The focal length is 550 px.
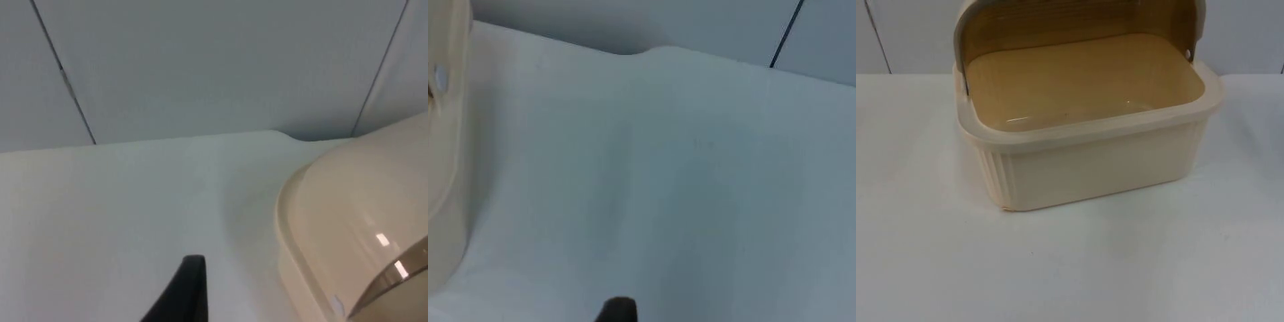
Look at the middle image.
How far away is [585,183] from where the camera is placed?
19.92 inches

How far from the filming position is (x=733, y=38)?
22.70 inches

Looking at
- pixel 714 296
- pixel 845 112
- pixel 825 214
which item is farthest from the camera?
pixel 845 112

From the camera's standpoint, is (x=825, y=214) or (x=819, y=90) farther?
(x=819, y=90)

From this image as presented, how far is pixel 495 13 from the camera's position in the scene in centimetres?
61.7

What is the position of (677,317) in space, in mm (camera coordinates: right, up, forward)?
(30, -130, 447)

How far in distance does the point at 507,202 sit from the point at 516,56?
168 millimetres

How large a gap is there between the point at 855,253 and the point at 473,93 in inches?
15.41

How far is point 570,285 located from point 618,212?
78mm

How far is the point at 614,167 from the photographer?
51.8 centimetres

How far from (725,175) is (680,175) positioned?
0.145 feet

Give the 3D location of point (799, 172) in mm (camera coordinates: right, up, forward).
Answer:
(155, -11, 535)

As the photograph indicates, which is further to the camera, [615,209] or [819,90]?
[819,90]

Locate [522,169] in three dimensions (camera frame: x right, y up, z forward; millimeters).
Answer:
(-108, -8, 507)

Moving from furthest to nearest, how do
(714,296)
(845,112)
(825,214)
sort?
(845,112)
(825,214)
(714,296)

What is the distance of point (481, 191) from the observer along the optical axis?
0.492 meters

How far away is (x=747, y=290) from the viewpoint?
466 millimetres

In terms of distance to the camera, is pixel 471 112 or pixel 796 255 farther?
pixel 471 112

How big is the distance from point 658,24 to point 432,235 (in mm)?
332

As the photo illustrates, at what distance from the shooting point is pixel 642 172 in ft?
1.700

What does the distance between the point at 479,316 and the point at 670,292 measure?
0.504 ft

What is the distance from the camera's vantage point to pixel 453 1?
15.88 inches

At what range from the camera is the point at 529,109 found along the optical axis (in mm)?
543
